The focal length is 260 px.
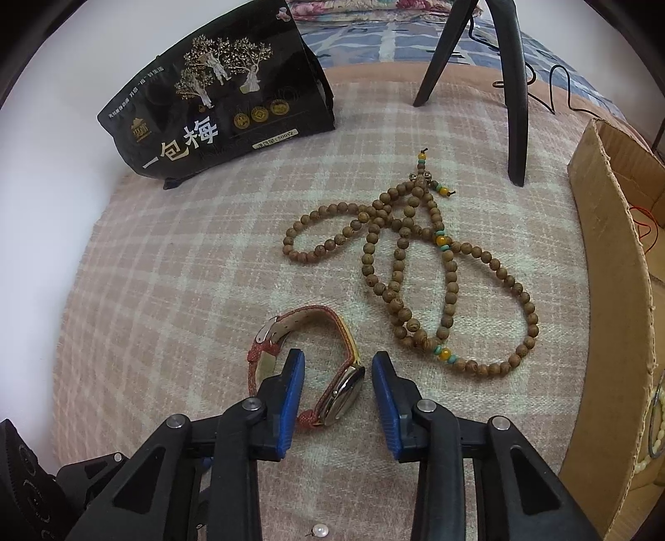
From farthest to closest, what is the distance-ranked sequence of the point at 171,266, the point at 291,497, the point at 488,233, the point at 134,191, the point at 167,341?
the point at 134,191 > the point at 171,266 > the point at 167,341 > the point at 488,233 > the point at 291,497

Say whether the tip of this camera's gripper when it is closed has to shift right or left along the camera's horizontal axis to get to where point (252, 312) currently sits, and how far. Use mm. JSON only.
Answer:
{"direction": "left", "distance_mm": 53}

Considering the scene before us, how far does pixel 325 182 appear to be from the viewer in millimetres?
181

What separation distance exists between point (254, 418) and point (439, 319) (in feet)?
0.328

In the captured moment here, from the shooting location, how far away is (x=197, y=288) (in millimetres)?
175

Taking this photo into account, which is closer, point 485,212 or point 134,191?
point 485,212

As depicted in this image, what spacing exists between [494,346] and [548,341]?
0.118 feet

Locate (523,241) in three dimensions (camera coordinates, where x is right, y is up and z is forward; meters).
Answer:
(0.119, 0.030, 0.127)

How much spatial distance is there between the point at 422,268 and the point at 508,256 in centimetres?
5.6

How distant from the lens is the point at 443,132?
0.178 metres

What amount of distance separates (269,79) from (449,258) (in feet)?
0.649

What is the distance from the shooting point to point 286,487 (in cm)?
10.8

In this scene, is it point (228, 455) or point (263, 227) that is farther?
point (263, 227)

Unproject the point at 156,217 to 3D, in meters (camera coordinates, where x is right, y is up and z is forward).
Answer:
(-0.205, 0.082, 0.233)

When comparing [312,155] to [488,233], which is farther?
[312,155]

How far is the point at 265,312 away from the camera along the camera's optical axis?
0.500ft

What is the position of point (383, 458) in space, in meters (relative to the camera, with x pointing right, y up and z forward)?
(0.024, -0.084, 0.105)

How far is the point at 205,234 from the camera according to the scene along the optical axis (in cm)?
19.4

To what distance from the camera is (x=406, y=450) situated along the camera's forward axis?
0.207 feet

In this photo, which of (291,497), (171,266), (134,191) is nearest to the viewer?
(291,497)

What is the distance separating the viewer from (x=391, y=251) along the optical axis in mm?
145

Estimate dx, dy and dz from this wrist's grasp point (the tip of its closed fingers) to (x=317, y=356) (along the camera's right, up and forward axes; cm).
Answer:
(-1.0, 0.1, 0.4)

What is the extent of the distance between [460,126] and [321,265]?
0.601ft

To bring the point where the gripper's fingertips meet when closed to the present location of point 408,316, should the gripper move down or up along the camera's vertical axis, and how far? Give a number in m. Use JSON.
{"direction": "up", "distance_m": 0.024}

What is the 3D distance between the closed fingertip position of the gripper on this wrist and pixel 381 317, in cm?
3.2

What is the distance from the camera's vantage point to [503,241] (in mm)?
130

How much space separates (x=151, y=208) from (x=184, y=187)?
0.197ft
